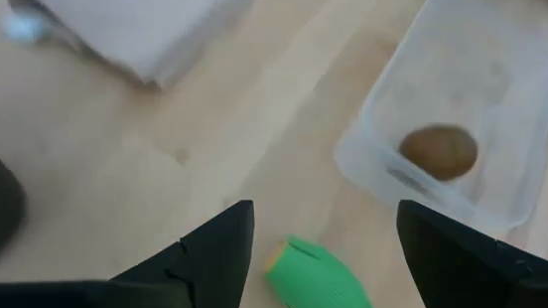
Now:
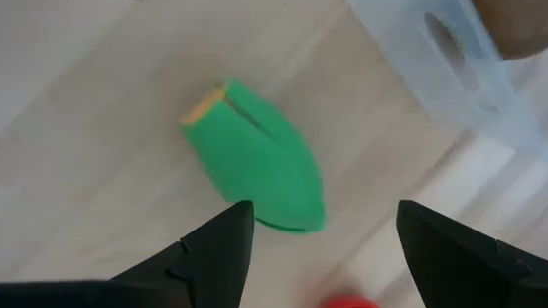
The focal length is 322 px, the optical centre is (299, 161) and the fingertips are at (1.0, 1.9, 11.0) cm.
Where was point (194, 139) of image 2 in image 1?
[273, 280]
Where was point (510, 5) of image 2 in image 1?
[432, 150]
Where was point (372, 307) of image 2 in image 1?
out of view
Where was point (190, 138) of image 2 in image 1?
[270, 281]
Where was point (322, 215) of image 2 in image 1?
out of view
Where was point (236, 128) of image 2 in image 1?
[300, 262]
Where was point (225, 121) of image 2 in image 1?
[292, 259]
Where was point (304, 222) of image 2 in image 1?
out of view
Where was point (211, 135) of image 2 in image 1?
[285, 273]
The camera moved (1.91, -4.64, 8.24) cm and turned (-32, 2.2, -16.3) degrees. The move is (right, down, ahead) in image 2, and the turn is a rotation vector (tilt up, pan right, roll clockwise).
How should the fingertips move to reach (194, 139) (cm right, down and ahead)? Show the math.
Match in image 1: (273, 280)
Lens distortion: small
Corrected for the turn = (273, 280) rotated by (32, -2.2, 16.3) degrees = (256, 83)
Disparity in x = 256 - 194 = 62 px
Pixels from centre = 256 - 299 = -43 px
Depth = (focal length * move right - pixels from centre * move ahead) / disparity = (322 * 1.91 - (-43) * 8.24) / 62 = (615.02 - (-354.32)) / 62 = 969.34 / 62 = 15.6 cm
Right of the camera = (x - centre x) * depth / focal length = (194 - 299) * 15.6 / 322 = -5.1 cm
Down from the camera = (y - centre y) * depth / focal length = (139 - 161) * 15.6 / 322 = -1.1 cm
From the fingertips = (right, down, depth) - fingertips = (-5.1, -1.1, 15.6) - (1.0, 1.9, 11.0) = (-6.1, -3.0, 4.6) cm
Between the fingers? no
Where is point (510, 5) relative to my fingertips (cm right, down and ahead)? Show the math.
Match in image 1: (432, 150)
Lens distortion: too large to triangulate
Depth by eye: about 16.1 cm
Right of the camera: about 10.7 cm
Down from the camera: about -7.9 cm
From the fingertips = (right, down, depth) - fingertips = (10.7, -7.9, 16.1) - (1.0, 1.9, 11.0) = (9.7, -9.8, 5.1) cm
Between the fingers? no
